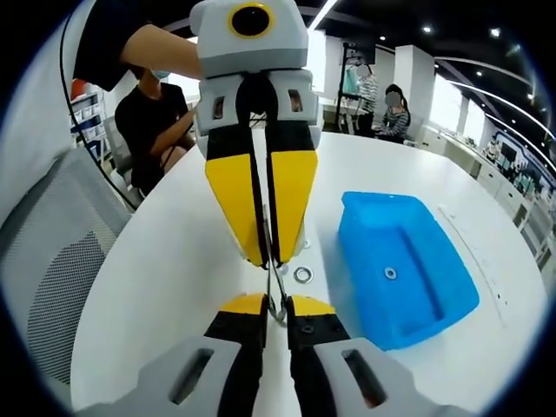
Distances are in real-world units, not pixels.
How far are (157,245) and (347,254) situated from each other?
0.225 metres

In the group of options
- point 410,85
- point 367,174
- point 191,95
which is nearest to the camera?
point 367,174

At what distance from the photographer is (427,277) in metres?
0.153

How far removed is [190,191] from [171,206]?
0.045 m

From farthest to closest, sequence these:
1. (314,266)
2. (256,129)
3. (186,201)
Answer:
1. (256,129)
2. (186,201)
3. (314,266)

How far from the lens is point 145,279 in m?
0.151

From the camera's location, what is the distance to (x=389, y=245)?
0.199 metres

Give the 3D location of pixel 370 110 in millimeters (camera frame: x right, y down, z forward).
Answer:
(1152, -1276, 1846)

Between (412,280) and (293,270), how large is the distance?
0.139 metres

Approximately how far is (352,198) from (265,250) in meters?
0.153

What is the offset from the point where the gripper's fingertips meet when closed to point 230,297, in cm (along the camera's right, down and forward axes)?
(-4.8, 1.6, 2.4)

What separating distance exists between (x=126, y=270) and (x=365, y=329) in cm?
25.9

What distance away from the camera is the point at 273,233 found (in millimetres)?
70

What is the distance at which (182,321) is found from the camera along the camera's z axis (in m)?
0.125

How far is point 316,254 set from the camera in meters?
0.194

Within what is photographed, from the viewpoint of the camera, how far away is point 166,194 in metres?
0.278

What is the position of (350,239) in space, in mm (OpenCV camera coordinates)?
(73, 28, 177)

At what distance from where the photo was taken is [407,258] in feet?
0.593

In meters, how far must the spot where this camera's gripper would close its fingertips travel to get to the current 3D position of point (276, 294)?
0.033

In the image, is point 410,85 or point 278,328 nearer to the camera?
point 278,328

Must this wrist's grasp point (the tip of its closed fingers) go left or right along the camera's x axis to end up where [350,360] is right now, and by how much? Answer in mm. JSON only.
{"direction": "right", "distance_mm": 22}

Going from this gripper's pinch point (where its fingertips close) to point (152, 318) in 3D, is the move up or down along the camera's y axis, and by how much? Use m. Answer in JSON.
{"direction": "down", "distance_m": 0.038}

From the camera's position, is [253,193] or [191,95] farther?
[191,95]

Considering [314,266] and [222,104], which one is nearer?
[222,104]

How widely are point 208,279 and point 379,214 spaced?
0.689 ft

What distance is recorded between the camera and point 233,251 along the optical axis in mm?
193

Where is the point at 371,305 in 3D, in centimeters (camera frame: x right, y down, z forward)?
(7.4, 7.5, 12.0)
